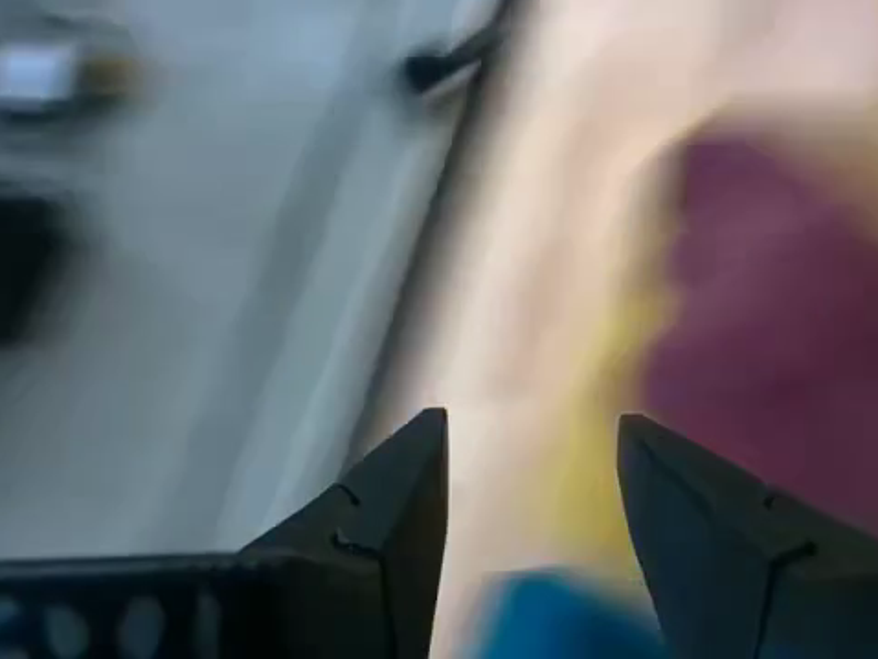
Prompt: In a straight line, how far is the maroon cloth @ <858, 366> from the fingertips?
a. 9.5cm
b. 4.8cm
c. 2.4cm
d. 18.7cm
Response: d. 18.7cm

